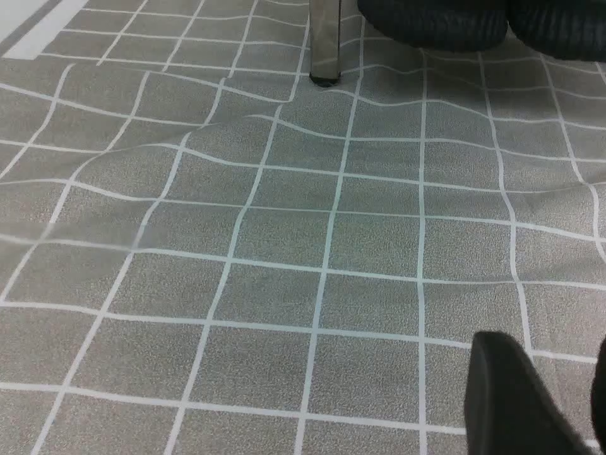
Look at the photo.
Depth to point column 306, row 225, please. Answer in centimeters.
30.3 cm
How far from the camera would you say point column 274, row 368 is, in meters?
0.242 m
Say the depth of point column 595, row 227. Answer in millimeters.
302 mm
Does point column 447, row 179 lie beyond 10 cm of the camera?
yes
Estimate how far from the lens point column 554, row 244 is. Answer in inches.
11.5 in
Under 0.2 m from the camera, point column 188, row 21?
no
